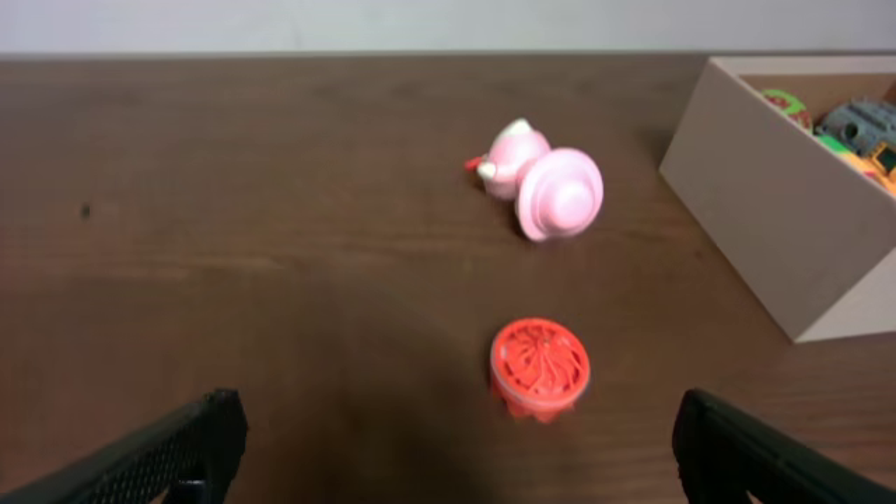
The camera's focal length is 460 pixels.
Measure the gap from the fingertips to the pink toy at (534, 174). A rough figure will do. -> approx. 24 centimetres
Is the box at (794, 214) sitting left or right of the fingertips? -> right
How far left/right must the TCP travel to sit in line with the orange disc at (539, 357)? A rough figure will do. -> right 5 centimetres
After going 7 centimetres forward, am I still short of the orange disc at (539, 357)? -> yes
